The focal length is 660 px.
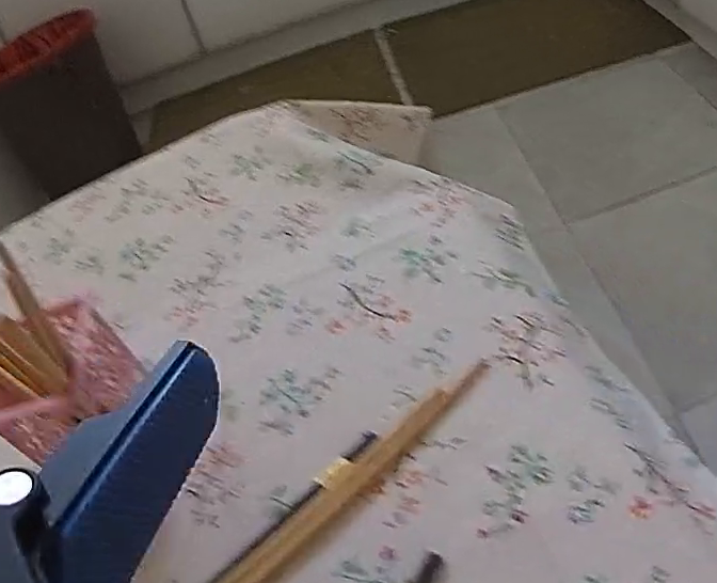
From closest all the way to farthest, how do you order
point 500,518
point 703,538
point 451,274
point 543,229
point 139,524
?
point 139,524, point 703,538, point 500,518, point 451,274, point 543,229

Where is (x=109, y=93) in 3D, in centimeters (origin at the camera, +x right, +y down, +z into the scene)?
(-45.9, -33.0, 108.5)

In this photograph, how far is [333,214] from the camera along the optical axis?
19.95 inches

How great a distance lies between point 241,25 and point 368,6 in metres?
0.262

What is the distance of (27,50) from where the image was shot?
43.20 inches

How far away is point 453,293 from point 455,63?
815 mm

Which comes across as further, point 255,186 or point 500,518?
point 255,186

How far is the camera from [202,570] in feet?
1.103

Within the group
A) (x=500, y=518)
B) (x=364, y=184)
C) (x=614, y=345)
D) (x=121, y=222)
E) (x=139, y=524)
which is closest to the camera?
(x=139, y=524)

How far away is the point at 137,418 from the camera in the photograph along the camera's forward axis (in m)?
0.094

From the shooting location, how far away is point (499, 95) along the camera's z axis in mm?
1004

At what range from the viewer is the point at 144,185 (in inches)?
23.32

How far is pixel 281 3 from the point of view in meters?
1.202

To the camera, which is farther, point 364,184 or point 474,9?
point 474,9

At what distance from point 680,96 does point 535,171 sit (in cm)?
27.2

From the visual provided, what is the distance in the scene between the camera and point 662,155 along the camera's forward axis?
2.634 feet

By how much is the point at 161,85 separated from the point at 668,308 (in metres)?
1.092

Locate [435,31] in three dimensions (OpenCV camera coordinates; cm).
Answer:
(14.4, -50.8, 121.4)

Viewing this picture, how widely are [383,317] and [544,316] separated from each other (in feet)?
0.331

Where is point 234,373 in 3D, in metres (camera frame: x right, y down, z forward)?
(-0.082, 0.055, 0.426)

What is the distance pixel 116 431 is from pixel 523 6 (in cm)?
128.7

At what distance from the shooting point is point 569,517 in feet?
0.967

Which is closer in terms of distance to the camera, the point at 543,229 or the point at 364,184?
the point at 364,184
